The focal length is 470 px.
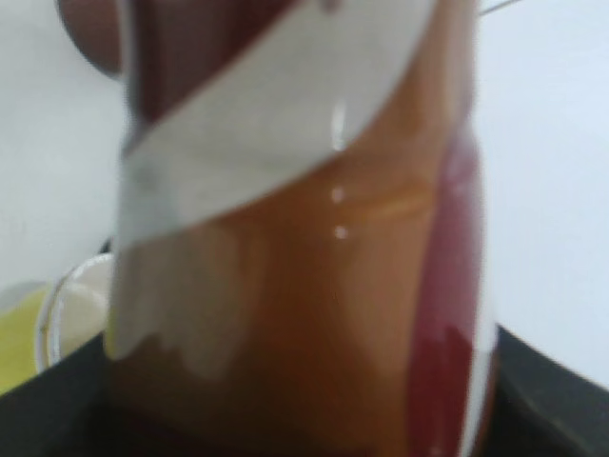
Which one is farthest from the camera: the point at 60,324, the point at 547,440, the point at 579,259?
the point at 579,259

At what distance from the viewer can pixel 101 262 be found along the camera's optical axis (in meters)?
0.166

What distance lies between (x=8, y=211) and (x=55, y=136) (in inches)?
2.13

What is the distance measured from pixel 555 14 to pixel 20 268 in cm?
44.6

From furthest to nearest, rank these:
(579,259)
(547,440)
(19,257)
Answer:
(579,259) > (19,257) > (547,440)

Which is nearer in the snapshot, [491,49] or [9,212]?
[9,212]

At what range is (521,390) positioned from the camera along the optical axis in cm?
6.9

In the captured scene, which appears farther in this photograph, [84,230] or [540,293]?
[540,293]

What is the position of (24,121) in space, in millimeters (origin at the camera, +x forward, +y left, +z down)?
(245, 147, -47)

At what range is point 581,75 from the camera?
0.401m

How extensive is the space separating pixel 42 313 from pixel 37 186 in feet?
0.396

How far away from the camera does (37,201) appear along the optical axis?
9.25 inches

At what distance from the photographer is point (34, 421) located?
2.51 inches

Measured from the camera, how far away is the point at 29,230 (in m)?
0.226

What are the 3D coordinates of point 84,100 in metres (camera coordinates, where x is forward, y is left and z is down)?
(0.278, 0.131, -0.065)

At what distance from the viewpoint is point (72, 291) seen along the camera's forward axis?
0.502 ft

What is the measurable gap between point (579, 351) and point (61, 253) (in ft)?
1.206

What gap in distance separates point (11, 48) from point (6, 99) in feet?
0.104

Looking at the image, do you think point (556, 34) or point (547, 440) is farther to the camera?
point (556, 34)

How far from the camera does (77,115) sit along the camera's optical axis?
0.890ft

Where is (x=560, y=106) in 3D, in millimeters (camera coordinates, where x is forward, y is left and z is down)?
(403, -217, -90)

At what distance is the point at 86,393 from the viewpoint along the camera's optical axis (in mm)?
71

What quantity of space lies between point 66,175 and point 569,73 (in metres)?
0.398
